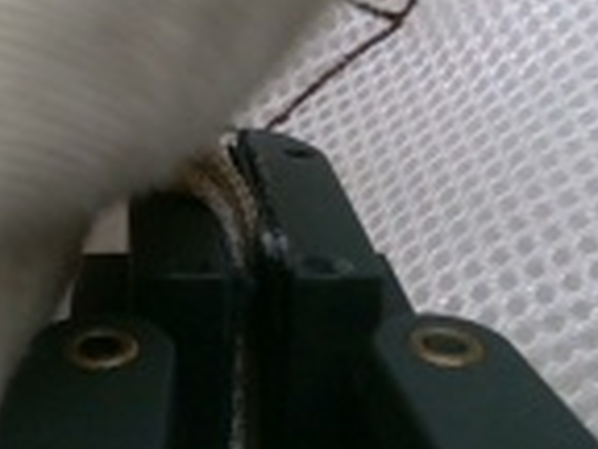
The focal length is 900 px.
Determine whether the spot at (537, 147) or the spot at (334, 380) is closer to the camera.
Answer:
The spot at (334, 380), it seems.
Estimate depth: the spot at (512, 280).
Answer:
161 mm from the camera.
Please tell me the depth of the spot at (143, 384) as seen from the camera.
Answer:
68 mm or so.
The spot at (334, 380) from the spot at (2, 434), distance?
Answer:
Close to 31 mm.
